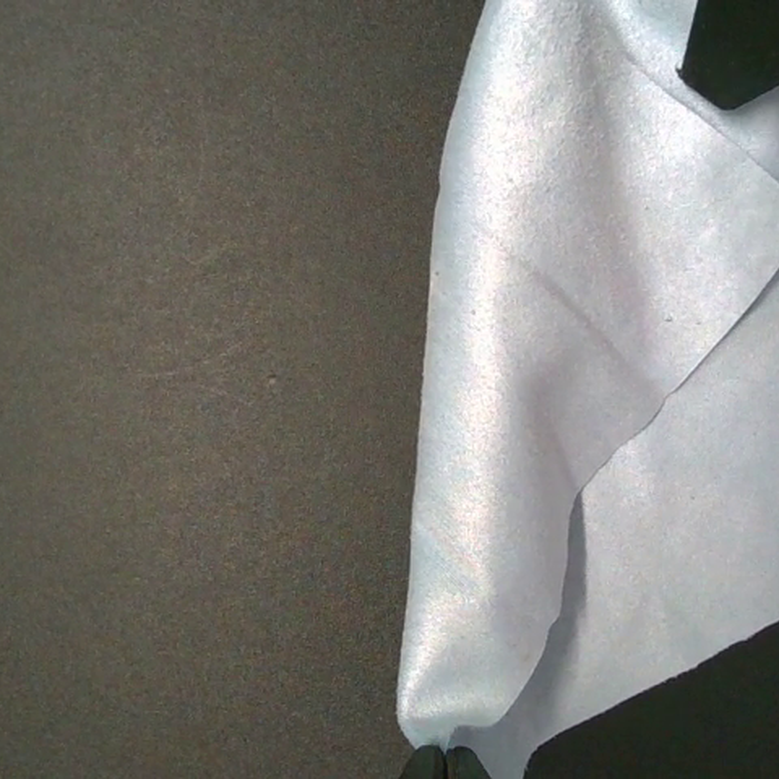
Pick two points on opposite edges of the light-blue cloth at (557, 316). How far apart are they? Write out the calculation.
Real size ≈ 10.5 cm
Edges: (451, 129), (740, 639)
Size in pixels = √((740 − 451)² + (639 − 129)²) = 586 px
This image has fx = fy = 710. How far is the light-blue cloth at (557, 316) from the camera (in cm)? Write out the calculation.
Distance = focal length × real size ÷ size in pixels = 710 × 10.5 ÷ 586 = 12.7 cm
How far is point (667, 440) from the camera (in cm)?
12.8
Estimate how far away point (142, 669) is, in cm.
13.6
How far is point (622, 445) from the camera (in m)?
0.128
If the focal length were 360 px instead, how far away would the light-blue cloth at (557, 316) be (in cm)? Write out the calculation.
Distance = focal length × real size ÷ size in pixels = 360 × 10.5 ÷ 586 = 6.5 cm
